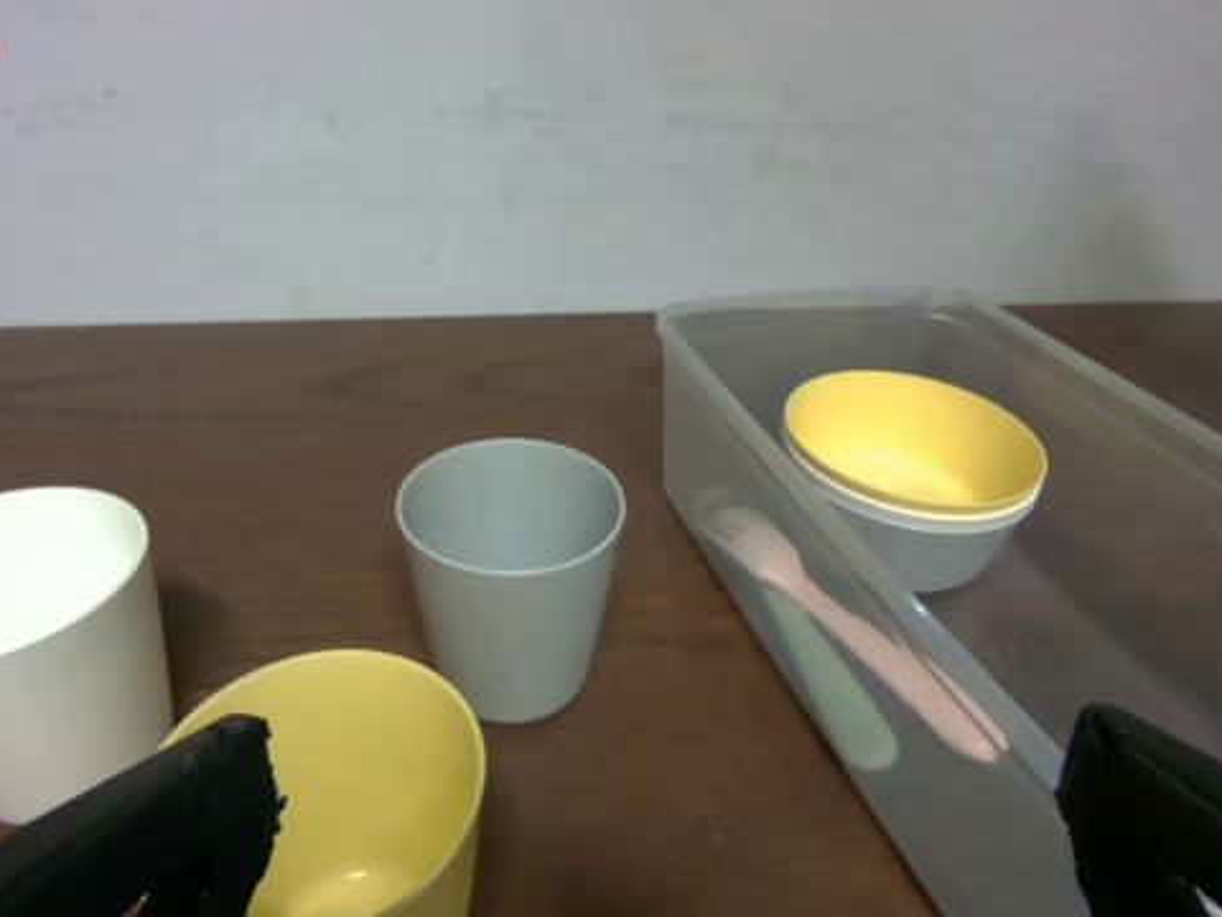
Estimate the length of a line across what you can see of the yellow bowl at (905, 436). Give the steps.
True size ≈ 12.0 cm
Opposite edges: (787, 403), (1040, 481)
Size in the image = sqrt((1040 - 787)^2 + (481 - 403)^2) = 265 px
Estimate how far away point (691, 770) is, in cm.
29.7
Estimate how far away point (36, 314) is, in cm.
53.3
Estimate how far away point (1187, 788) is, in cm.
7.3
